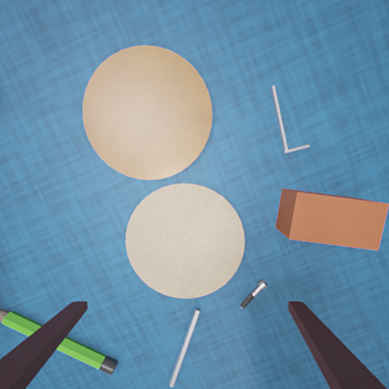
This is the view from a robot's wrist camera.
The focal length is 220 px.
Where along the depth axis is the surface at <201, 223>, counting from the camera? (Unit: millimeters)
approximately 175 mm
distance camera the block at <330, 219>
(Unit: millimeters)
approximately 143 mm
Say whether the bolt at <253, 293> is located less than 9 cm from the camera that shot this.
no
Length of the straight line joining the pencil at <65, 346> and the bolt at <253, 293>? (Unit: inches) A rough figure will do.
approximately 6 in
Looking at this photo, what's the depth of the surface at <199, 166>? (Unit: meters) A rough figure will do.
approximately 0.17 m
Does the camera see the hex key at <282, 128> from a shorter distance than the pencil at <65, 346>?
yes
